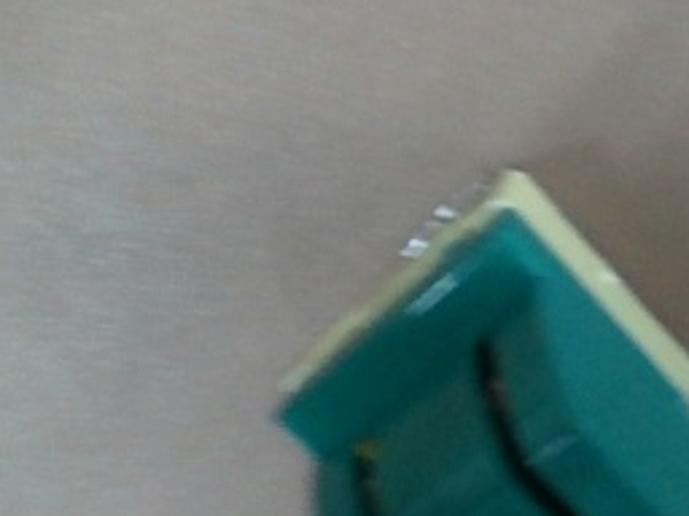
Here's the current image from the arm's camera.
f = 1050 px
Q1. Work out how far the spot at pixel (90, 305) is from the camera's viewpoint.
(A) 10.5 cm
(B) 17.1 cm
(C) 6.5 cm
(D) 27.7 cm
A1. B

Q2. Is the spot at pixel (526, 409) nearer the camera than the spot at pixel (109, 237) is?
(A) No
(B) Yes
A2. B

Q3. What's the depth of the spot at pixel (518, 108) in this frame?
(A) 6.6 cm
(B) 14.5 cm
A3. B

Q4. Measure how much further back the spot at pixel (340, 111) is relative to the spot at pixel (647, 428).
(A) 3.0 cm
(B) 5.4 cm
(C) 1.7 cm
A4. A

